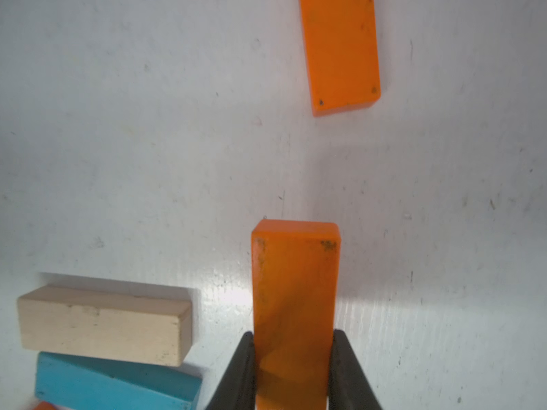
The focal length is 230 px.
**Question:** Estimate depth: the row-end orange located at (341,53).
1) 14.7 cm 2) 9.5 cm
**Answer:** 2) 9.5 cm

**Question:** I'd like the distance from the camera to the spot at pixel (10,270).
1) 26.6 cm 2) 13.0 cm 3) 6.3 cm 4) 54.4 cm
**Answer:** 2) 13.0 cm

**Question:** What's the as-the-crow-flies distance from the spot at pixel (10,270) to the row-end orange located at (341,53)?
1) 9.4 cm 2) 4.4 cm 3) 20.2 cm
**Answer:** 3) 20.2 cm

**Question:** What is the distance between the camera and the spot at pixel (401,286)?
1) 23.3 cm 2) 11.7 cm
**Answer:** 2) 11.7 cm

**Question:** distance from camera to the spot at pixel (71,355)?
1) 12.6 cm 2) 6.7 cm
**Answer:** 1) 12.6 cm

